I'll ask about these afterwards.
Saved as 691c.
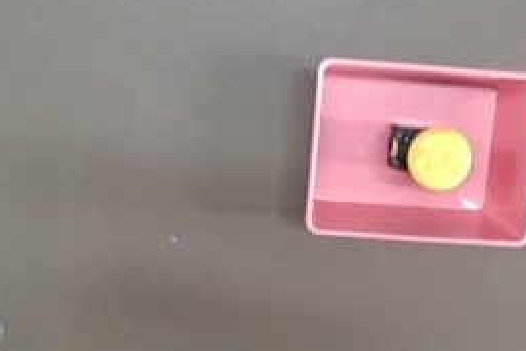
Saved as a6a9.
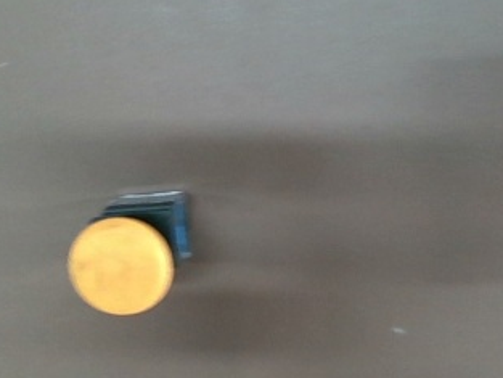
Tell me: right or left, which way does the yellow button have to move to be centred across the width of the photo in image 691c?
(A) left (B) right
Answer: (A)
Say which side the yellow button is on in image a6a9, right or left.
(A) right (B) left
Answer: (B)
